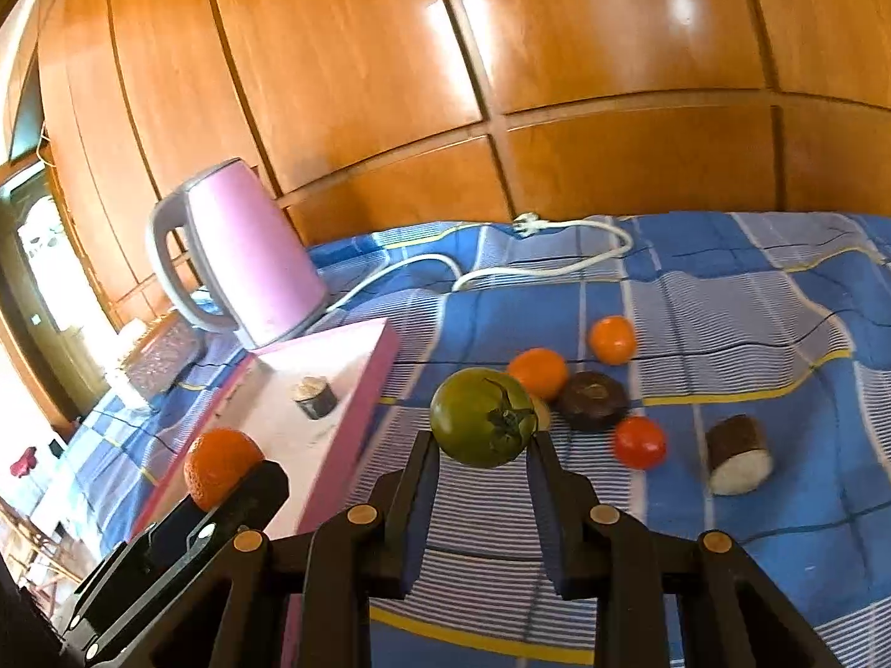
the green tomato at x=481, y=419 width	3.2 cm
